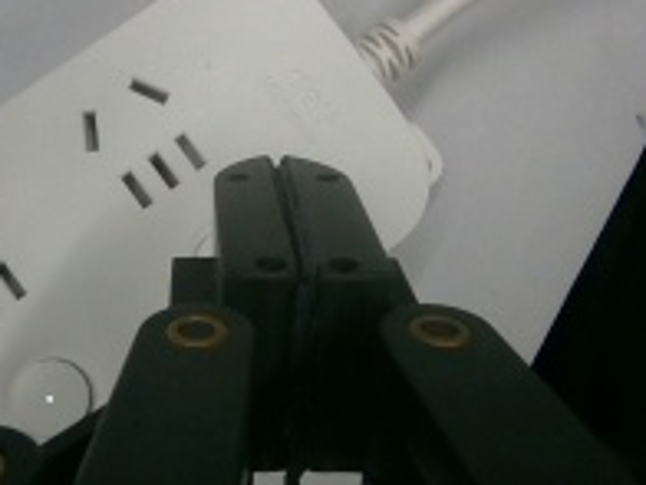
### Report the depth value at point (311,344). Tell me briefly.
Around 3.3 inches.

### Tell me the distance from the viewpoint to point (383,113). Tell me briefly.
5.8 inches or so.

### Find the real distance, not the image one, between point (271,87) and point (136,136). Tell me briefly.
1.1 inches

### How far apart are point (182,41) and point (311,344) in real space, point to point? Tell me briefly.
Estimated: 3.2 inches.

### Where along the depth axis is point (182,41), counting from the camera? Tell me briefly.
Around 5.5 inches.

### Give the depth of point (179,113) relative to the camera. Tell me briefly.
Somewhere near 5.4 inches.

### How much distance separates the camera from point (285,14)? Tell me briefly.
Depth: 5.7 inches.

